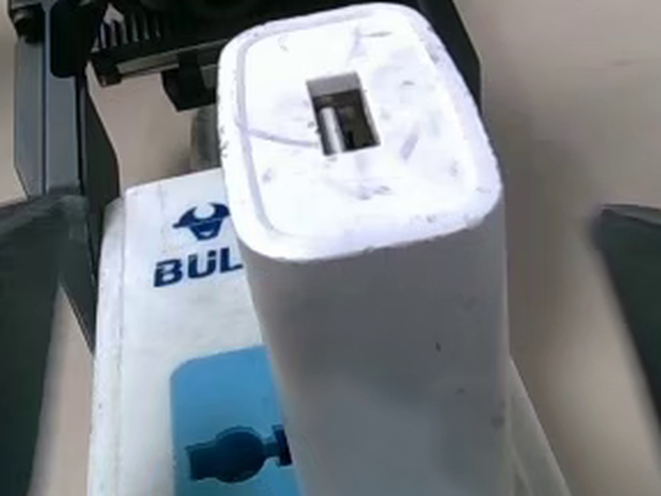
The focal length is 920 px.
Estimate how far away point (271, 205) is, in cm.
8.6
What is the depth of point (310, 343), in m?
0.09
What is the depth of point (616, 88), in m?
0.22
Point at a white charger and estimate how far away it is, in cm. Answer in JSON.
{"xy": [354, 145], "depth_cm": 9.3}
